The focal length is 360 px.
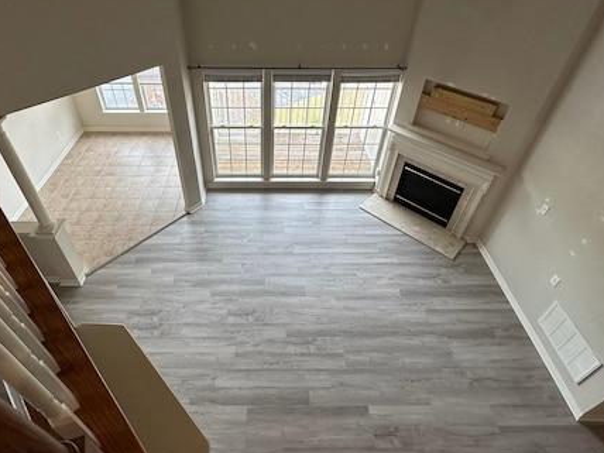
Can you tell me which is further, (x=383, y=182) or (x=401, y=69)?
(x=383, y=182)

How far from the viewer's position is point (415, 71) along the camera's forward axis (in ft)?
15.1

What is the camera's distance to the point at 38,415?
0.80m

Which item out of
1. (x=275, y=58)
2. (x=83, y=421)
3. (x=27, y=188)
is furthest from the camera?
(x=275, y=58)

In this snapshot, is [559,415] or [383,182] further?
[383,182]

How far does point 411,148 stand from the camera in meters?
5.13

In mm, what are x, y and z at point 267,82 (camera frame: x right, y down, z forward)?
(-489, -1976, 4709)

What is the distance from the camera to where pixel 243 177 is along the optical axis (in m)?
5.85

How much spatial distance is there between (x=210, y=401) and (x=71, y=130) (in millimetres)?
5971

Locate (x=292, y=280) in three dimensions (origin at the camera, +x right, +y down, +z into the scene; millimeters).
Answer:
(-149, 639, 4645)

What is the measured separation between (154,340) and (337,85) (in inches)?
153

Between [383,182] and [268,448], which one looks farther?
[383,182]

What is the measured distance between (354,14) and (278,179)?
2686 mm

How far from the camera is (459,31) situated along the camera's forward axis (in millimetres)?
4023

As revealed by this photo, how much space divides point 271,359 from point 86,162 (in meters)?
5.05

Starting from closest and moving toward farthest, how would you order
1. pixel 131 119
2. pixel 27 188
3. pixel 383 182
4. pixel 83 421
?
pixel 83 421 → pixel 27 188 → pixel 383 182 → pixel 131 119

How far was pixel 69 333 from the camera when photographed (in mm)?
1113

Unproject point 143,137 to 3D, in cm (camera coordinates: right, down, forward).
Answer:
(-334, -188, 708)

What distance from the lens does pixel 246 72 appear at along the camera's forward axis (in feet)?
15.1

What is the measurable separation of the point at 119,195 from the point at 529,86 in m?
5.72

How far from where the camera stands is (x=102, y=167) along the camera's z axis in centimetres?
619

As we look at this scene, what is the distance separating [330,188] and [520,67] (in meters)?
3.05

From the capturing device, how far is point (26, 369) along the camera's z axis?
2.42ft
